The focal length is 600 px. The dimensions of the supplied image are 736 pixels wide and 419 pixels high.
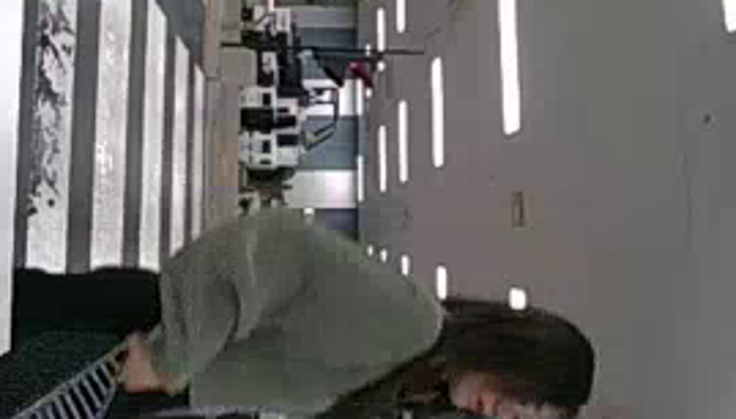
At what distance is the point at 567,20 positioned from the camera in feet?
11.687

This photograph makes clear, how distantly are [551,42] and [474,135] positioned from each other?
1774mm

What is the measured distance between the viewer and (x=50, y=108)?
99.53 inches

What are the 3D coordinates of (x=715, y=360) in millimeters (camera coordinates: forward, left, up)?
(2375, -1332, -574)

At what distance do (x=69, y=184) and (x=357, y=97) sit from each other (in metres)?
7.336

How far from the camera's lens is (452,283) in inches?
249.69

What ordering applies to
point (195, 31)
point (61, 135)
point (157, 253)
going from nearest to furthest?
point (61, 135)
point (157, 253)
point (195, 31)

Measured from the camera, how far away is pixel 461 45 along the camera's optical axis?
5914 mm

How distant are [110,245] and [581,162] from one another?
2.752 meters

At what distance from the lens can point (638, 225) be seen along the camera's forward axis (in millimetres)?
2873

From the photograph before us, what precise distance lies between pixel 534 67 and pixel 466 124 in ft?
5.676

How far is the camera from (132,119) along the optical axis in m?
3.783

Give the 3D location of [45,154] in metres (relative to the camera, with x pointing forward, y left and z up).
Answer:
(2.504, 1.401, 0.237)

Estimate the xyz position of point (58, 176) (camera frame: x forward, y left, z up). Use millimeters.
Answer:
(2642, 1409, 150)

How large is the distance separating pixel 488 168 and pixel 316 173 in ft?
17.165

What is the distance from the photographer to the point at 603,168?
3.190 m

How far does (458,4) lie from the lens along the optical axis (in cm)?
597.9

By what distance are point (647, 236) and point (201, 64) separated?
4.857 metres

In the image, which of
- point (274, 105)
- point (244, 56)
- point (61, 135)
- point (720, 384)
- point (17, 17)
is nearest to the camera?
point (17, 17)

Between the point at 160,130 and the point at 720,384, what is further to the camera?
the point at 160,130

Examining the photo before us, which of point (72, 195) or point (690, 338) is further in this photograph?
point (72, 195)

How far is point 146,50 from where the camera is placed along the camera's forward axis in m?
4.041

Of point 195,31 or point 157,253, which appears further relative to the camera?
point 195,31
